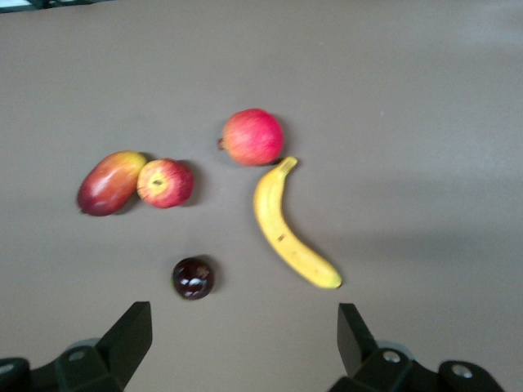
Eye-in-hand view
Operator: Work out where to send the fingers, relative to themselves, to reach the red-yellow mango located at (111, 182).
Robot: 7.9 inches left; 2.4 inches up; 11.0 inches forward
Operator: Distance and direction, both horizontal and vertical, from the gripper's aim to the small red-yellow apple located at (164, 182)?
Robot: 4.7 inches left; 2.5 inches up
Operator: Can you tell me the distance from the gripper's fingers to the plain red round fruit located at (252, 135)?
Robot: about 10.4 inches
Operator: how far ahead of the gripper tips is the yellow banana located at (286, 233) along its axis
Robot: about 10.3 inches
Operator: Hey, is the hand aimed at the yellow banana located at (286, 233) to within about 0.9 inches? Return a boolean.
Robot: false
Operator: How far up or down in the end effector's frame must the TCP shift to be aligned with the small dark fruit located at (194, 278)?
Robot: 2.7 inches down
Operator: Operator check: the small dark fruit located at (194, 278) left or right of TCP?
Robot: left
